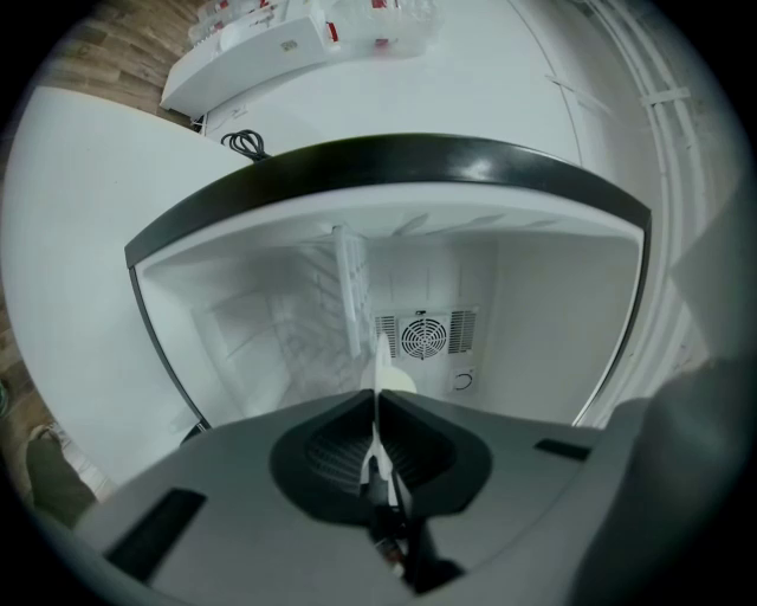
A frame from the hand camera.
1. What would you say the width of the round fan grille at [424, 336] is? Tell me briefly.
The round fan grille at [424, 336] is roughly 81 mm across.
